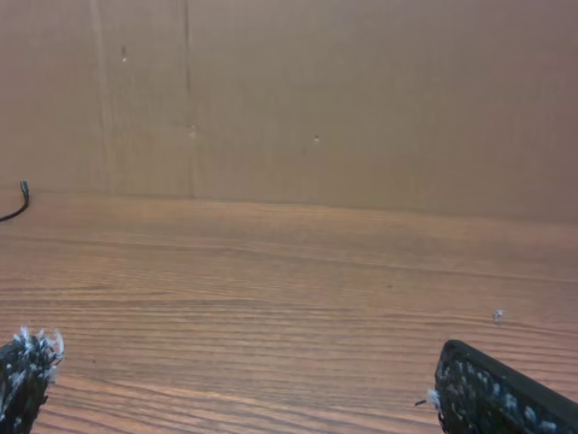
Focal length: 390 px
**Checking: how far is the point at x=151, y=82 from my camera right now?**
572 mm.

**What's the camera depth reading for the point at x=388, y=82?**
564 mm.

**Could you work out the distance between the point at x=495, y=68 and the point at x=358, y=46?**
185 mm.

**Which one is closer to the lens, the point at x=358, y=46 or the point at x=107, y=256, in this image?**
The point at x=107, y=256.

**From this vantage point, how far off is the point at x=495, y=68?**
552 mm.

